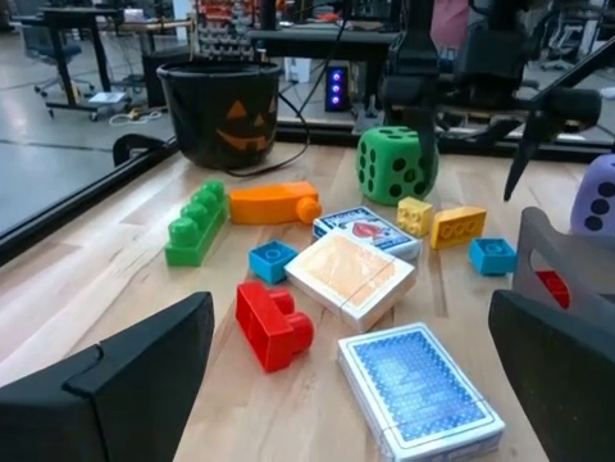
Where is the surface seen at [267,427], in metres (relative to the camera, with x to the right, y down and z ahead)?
(-0.024, 0.117, 0.246)

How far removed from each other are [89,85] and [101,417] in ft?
16.162

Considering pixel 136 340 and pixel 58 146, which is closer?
pixel 136 340

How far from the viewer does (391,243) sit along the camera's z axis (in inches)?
15.78

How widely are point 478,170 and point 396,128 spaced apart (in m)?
0.197

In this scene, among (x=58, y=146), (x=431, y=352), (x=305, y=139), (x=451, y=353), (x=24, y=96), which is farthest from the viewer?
(x=24, y=96)

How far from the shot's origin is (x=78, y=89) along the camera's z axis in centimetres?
414.4

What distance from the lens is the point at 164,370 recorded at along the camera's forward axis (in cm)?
8.1

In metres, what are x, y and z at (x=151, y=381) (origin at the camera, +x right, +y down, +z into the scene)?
(-0.029, 0.028, 0.077)

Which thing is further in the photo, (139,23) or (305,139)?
(139,23)

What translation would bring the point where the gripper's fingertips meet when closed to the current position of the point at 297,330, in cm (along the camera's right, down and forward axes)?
(-1.9, 4.9, 17.8)

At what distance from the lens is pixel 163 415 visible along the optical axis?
0.081m

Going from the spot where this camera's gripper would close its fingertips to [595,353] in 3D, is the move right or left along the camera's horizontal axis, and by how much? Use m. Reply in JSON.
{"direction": "right", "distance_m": 0.036}

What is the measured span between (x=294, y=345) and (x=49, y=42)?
15.062ft

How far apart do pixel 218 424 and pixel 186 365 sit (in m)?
0.183

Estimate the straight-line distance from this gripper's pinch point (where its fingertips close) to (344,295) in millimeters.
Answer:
222

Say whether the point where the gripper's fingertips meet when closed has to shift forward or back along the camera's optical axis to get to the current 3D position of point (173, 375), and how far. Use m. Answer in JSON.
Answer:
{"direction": "back", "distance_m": 0.025}

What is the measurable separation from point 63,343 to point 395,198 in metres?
0.376

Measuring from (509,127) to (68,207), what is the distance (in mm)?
655

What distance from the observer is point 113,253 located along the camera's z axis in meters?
0.418

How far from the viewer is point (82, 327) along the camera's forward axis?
323mm

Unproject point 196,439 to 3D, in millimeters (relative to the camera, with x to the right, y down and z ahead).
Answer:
(-64, 120, 239)

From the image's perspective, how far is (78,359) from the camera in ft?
0.230

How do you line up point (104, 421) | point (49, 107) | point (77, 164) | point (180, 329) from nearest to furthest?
point (104, 421)
point (180, 329)
point (77, 164)
point (49, 107)

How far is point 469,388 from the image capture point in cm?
24.8

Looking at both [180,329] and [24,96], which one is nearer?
[180,329]

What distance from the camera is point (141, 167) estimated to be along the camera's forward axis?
0.612m
